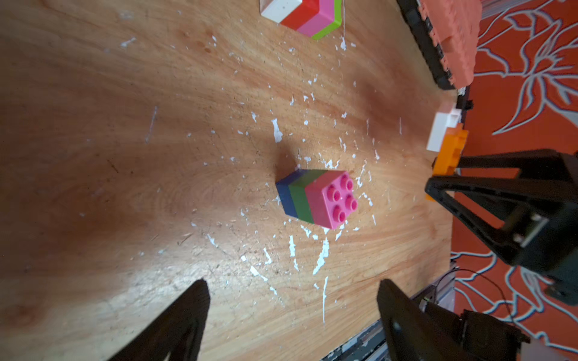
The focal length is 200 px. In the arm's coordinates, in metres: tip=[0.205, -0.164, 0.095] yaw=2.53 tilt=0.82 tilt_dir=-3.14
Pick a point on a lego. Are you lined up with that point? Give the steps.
Lego: pixel (332, 201)
Spot straight below the gripper: (224, 242)
Error right in the picture ≈ 0.051 m
Error up in the picture ≈ 0.032 m
Picture right, in the arm's axes = (cos(yaw), sin(yaw)) = (cos(2.53), sin(2.53)) = (-0.819, 0.574)
Picture up, in the arm's axes = (-sin(yaw), cos(yaw)) = (-0.574, -0.819)
Move = error right × picture right + error up × picture up = 0.051 × (-0.819, 0.574) + 0.032 × (-0.574, -0.819) = (-0.060, 0.003) m
New position = tip + move = (0.205, -0.164) + (-0.060, 0.003) = (0.145, -0.161) m
Length of the move = √((-0.060)² + 0.003²) = 0.060 m
Lined up (within 0.02 m)? 0.060 ≥ 0.02, so no
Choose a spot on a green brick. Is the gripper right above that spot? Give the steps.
Green brick: pixel (298, 186)
Spot straight below the gripper: (224, 242)
Error right in the picture ≈ 0.046 m
Error up in the picture ≈ 0.040 m
Picture right, in the arm's axes = (cos(yaw), sin(yaw)) = (cos(2.53), sin(2.53)) = (-0.819, 0.574)
Picture up, in the arm's axes = (-sin(yaw), cos(yaw)) = (-0.574, -0.819)
Move = error right × picture right + error up × picture up = 0.046 × (-0.819, 0.574) + 0.040 × (-0.574, -0.819) = (-0.061, -0.006) m
New position = tip + move = (0.205, -0.164) + (-0.061, -0.006) = (0.144, -0.170) m
Length of the move = √((-0.061)² + (-0.006)²) = 0.061 m
Lined up (within 0.02 m)? 0.061 ≥ 0.02, so no
